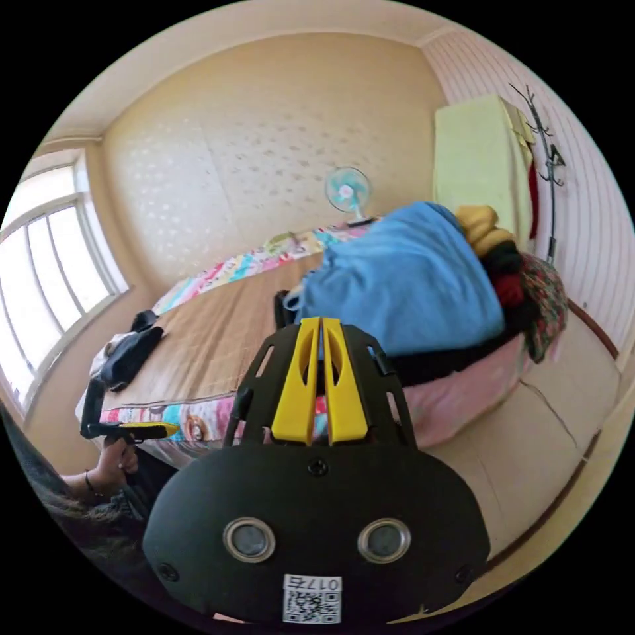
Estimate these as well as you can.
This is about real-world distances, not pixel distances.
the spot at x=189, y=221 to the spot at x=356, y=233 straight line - 1.75 meters
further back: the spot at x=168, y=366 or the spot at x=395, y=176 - the spot at x=395, y=176
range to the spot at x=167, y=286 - 1.86 meters
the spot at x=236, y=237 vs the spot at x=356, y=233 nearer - the spot at x=356, y=233
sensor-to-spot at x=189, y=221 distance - 1.55 meters
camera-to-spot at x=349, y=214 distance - 1.78 meters
